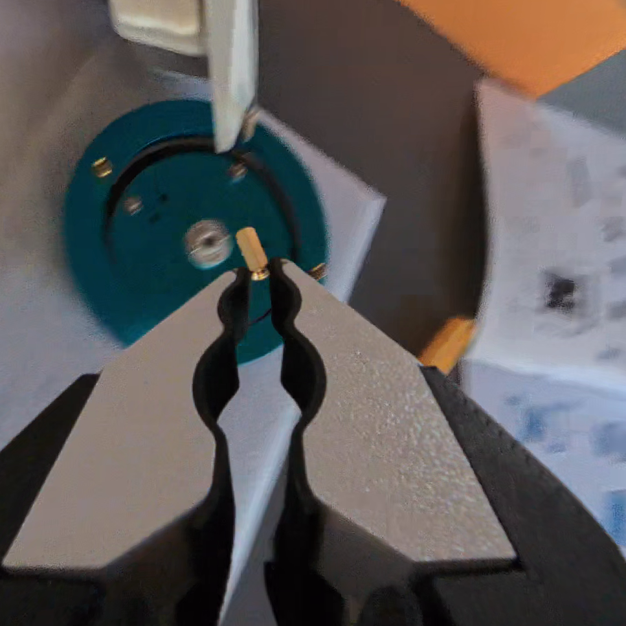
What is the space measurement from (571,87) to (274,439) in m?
0.375

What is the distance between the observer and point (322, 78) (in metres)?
0.313

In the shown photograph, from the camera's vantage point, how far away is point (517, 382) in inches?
13.77

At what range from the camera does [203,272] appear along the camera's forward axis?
0.224 meters

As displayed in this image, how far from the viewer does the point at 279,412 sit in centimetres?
26.1

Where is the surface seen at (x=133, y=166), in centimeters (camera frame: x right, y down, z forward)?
(-7.9, -6.3, 21.8)

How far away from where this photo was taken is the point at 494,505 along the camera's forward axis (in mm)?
74

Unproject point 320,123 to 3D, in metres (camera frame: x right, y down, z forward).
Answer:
(0.002, -0.111, 0.306)

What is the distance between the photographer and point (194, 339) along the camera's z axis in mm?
102

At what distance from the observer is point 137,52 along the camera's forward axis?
25.4 centimetres

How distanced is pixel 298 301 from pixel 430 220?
240 millimetres

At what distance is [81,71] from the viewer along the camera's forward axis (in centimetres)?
23.8

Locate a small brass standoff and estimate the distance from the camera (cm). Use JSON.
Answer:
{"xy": [248, 241], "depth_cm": 15.1}
